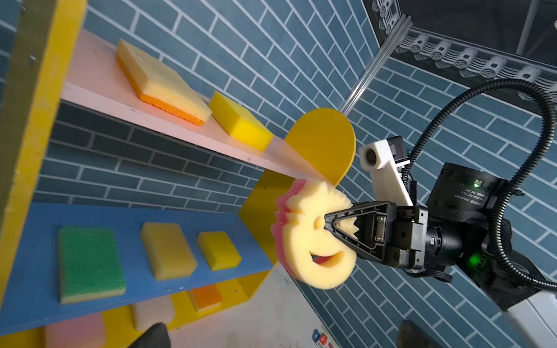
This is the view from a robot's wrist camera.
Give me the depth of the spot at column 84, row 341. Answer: About 34.2 cm from the camera.
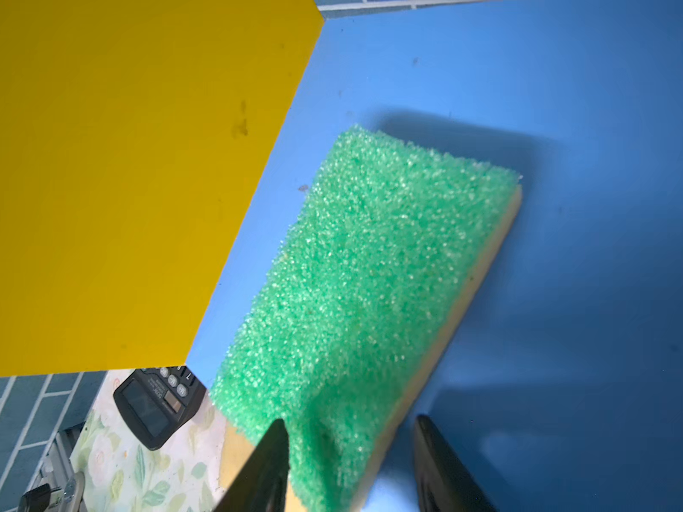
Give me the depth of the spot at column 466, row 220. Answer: About 8.6 cm from the camera.
